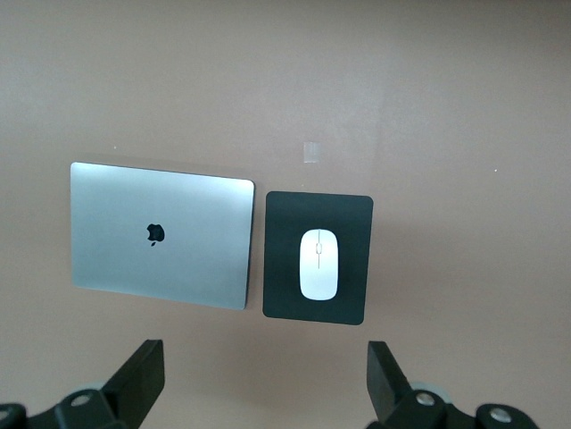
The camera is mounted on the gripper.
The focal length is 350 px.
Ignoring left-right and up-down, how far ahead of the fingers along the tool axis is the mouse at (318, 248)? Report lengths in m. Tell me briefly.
Around 0.368 m to go.
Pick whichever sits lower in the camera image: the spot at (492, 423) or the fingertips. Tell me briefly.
In the camera image, the spot at (492, 423) appears lower than the fingertips.
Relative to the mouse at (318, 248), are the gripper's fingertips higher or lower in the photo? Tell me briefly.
The gripper's fingertips are lower in the photo.
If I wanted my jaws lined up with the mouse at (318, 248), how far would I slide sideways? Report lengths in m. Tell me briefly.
0.055 m right to line up with the mouse at (318, 248).
